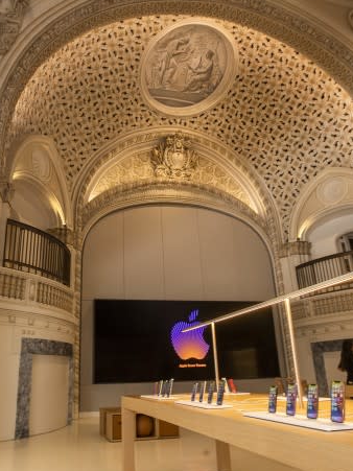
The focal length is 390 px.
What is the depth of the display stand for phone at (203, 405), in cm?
283.4
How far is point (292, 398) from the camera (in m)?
1.920
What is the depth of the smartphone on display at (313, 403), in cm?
175.0
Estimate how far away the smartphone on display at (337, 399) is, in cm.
165.0
